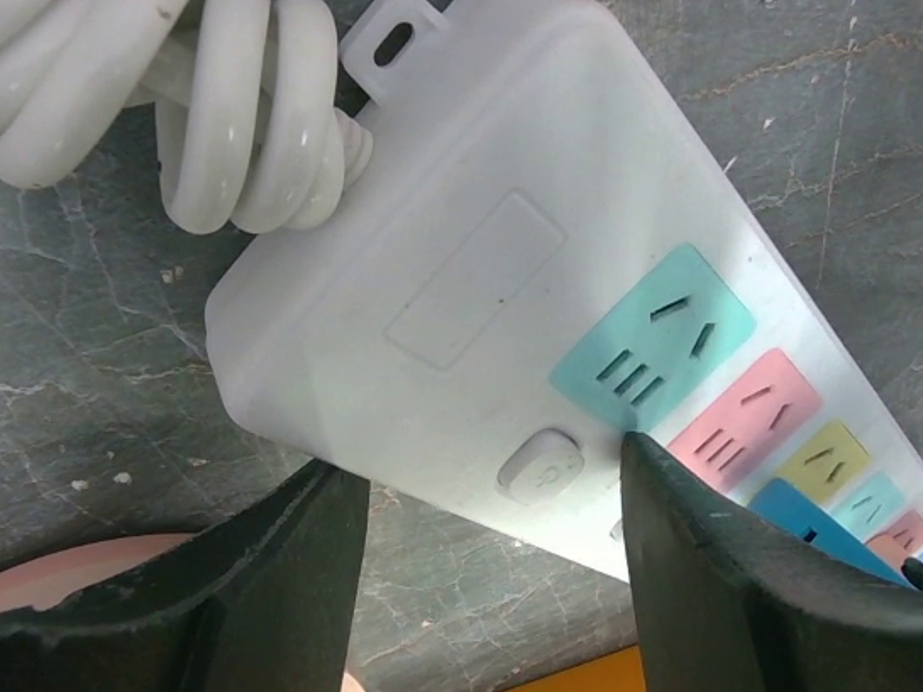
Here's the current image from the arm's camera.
Query: Figure out the distance from the fingertips to the white power strip at pixel (539, 296). Answer in millimeters.
Result: 46 millimeters
